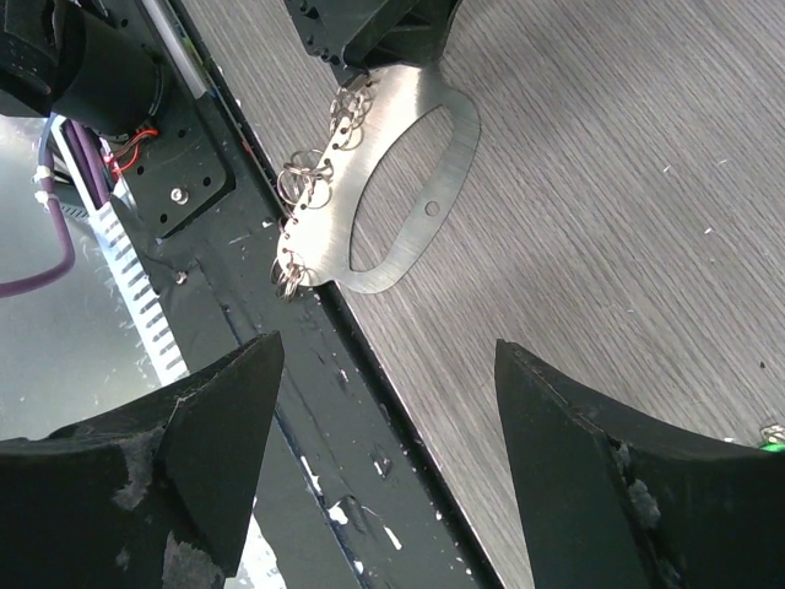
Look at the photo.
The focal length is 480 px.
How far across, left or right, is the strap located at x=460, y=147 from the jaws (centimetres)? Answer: Right: 3.8 cm.
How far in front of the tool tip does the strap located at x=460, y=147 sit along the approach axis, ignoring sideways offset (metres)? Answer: About 0.143 m.
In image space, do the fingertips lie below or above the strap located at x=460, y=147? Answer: Below.
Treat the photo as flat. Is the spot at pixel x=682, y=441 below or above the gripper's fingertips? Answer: Below.
